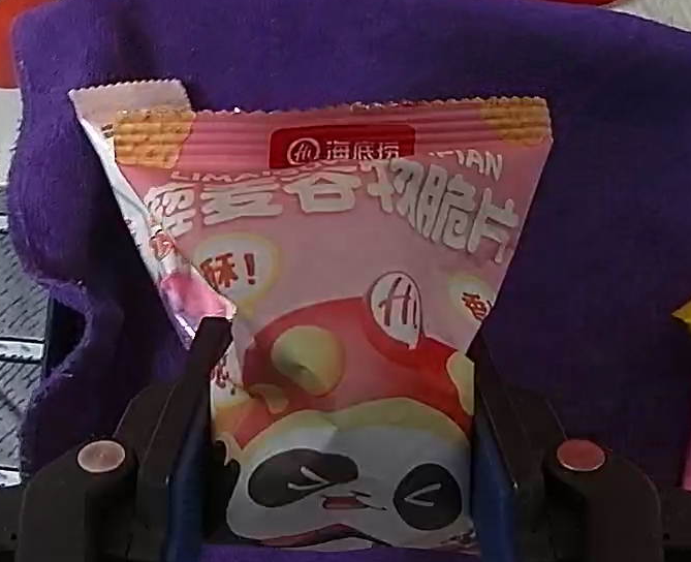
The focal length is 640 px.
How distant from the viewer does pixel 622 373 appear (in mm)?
194

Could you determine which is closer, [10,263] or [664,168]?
[10,263]

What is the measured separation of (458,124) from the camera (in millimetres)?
111

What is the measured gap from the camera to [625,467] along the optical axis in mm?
78

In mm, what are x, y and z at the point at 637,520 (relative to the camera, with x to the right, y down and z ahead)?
(35, 31, 69)

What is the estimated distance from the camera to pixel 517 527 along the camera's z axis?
0.243 ft

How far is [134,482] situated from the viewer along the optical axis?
78mm

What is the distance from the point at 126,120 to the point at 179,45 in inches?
3.62

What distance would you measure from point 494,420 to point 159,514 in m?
0.048

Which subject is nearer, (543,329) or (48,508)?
(48,508)

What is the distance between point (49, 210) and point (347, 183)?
0.089m

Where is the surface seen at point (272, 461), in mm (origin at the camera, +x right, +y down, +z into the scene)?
(-10, 25, 85)

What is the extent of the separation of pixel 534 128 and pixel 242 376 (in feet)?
0.228

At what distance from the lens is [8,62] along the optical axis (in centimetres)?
19.8

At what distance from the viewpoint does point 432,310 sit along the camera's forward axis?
95mm

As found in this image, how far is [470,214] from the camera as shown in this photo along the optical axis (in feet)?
0.345

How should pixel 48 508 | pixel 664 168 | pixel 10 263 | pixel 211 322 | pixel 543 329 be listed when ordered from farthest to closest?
pixel 664 168 → pixel 543 329 → pixel 10 263 → pixel 211 322 → pixel 48 508

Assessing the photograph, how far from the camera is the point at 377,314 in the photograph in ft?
0.297

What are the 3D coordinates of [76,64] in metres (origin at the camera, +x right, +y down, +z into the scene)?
(-0.077, -0.060, 0.162)

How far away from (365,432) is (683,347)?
16.1cm

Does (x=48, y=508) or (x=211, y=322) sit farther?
(x=211, y=322)

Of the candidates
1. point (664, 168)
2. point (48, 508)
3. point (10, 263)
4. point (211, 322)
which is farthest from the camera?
point (664, 168)

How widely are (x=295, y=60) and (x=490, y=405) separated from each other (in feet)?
0.444
